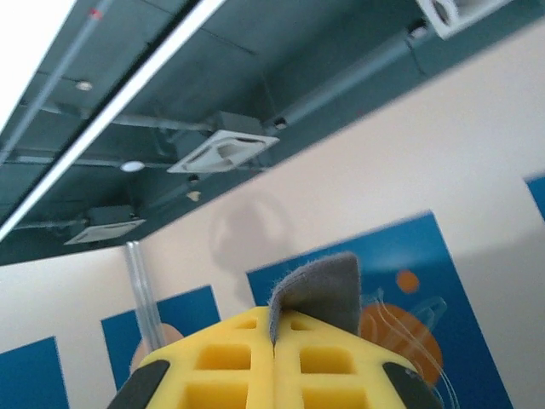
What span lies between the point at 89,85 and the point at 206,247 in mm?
2927

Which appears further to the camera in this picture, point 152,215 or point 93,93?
point 152,215

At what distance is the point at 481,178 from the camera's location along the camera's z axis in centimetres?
48.0

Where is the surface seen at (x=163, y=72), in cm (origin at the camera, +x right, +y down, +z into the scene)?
(-102.8, -125.5, 317.5)

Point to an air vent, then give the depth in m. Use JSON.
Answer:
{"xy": [223, 150], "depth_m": 3.465}

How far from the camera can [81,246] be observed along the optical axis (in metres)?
5.496

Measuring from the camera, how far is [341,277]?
101 millimetres

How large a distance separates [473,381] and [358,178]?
35.7 cm

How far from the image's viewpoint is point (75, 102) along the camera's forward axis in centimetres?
318.1

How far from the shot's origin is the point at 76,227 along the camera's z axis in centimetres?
487.7

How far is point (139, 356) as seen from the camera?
0.903 meters

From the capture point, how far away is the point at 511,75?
0.454 meters

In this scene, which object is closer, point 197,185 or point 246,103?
point 246,103

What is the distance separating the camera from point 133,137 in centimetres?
351.3

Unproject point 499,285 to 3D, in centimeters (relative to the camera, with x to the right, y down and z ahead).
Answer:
(32.6, 11.5, 47.3)

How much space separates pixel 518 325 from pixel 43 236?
19.911ft

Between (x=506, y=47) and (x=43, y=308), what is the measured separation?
1.032 metres

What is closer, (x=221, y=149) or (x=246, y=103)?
(x=221, y=149)
